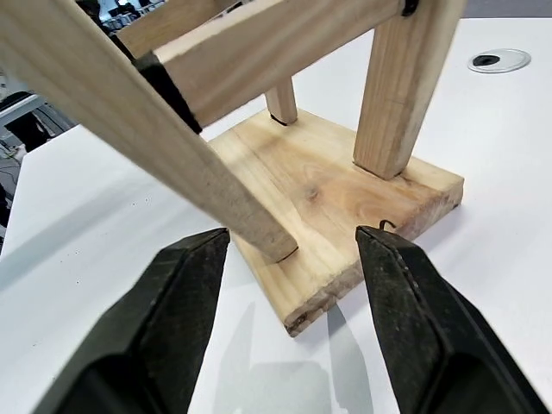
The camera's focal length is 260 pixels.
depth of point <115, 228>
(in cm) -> That's 30.0 centimeters.
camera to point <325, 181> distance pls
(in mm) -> Its depth is about 198 millimeters.
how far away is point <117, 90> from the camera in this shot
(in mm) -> About 69 millimeters.
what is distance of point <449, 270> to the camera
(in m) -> Point <449, 270> sits about 0.152 meters away.
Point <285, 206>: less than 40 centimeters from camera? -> yes
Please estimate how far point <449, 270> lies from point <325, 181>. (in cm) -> It comes to 9.8 centimeters.
